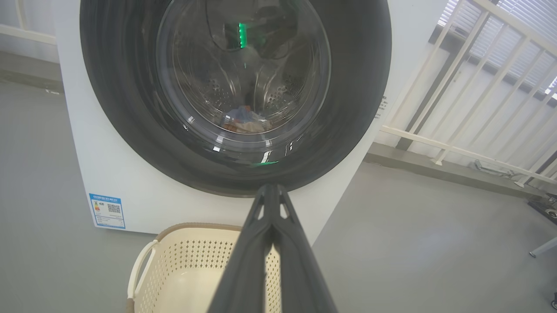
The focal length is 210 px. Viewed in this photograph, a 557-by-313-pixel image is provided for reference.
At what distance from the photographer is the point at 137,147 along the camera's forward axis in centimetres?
38.1

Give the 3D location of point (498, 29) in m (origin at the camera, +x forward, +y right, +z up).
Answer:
(1.262, 1.394, 0.892)

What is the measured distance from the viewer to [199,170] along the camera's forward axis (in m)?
0.425

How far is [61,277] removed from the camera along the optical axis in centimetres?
42.5

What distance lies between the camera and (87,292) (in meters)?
0.420

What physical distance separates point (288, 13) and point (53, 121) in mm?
1086

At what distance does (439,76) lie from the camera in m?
1.426

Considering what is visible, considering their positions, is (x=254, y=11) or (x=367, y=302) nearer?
(x=254, y=11)

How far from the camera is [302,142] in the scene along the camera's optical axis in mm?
437

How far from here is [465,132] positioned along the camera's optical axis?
1673 mm

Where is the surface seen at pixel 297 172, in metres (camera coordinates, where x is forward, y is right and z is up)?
(0.452, 0.037, -0.011)

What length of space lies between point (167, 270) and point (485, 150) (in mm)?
2449

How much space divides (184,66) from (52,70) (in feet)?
4.086

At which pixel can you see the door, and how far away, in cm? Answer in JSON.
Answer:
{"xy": [348, 121], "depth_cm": 40.3}

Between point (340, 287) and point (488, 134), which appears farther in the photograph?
point (488, 134)

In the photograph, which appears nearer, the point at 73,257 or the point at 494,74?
the point at 73,257

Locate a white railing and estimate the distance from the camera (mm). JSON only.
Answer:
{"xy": [469, 108], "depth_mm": 1583}

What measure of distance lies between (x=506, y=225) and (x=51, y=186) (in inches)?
89.75

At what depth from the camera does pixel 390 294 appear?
0.640 m
